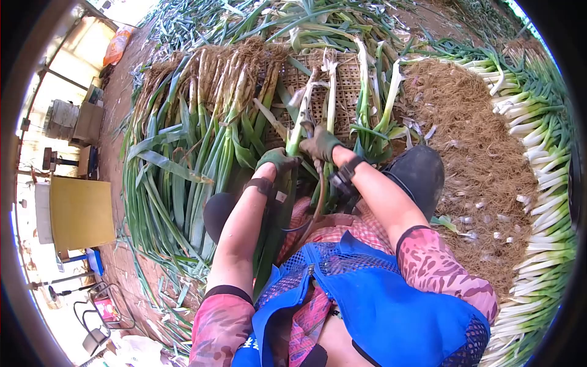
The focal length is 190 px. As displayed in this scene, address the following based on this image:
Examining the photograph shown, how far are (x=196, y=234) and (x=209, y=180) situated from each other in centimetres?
20.6

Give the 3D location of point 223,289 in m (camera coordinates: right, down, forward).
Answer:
(-0.107, 0.147, 0.229)

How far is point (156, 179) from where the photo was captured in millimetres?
581

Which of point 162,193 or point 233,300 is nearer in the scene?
point 233,300

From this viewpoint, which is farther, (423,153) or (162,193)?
(162,193)

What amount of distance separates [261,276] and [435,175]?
1.581 feet

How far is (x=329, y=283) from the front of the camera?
0.697 feet

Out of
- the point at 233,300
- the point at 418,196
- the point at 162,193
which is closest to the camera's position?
the point at 233,300

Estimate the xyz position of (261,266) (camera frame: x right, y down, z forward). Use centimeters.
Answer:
(-8.6, 18.8, 41.8)

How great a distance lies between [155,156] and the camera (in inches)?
20.16

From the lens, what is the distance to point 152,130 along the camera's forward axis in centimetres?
53.2

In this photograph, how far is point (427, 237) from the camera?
0.767 feet

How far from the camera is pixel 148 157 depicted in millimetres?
507

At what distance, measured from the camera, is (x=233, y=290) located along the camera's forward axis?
23.5cm

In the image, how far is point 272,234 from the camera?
0.447 m

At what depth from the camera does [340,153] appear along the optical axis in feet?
1.355

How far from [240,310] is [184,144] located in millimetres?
616

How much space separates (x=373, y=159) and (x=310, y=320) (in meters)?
0.642

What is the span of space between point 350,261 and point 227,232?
0.218 meters

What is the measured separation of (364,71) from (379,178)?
52.1 centimetres

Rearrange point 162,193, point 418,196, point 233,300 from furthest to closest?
point 162,193 → point 418,196 → point 233,300

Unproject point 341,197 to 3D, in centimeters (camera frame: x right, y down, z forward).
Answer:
(17.5, 3.7, 73.0)
